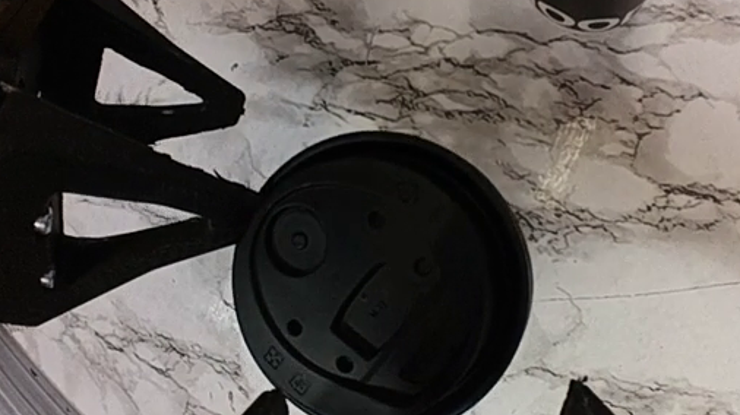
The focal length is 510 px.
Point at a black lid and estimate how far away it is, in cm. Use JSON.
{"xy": [383, 271], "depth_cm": 12.6}
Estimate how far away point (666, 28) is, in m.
0.233
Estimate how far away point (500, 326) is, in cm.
12.7
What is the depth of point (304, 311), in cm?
12.8
